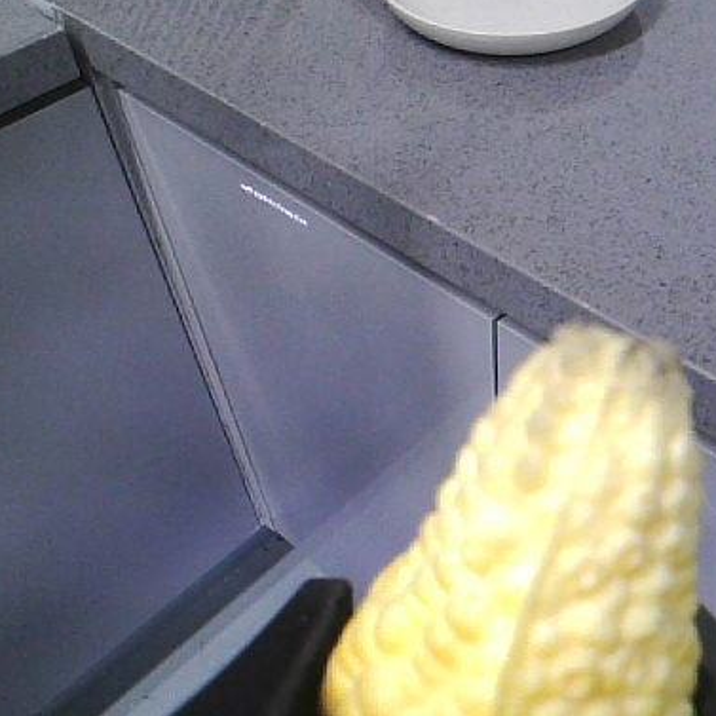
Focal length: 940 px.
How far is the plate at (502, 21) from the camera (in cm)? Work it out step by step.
Actual span ≈ 14.4 cm
Edges: (405, 21), (618, 21)
Span in pixels = 618 − 405 = 213 px
Distance from the camera = focal length × actual span ÷ span in pixels = 940 × 14.4 ÷ 213 = 63.5 cm
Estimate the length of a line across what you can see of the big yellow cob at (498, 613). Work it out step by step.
Actual span ≈ 3.3 cm
Edges: (358, 613), (696, 613)
Span in pixels = 696 − 358 = 338 px
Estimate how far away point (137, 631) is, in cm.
113.7
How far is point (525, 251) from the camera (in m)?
0.517
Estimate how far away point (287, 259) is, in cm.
72.8
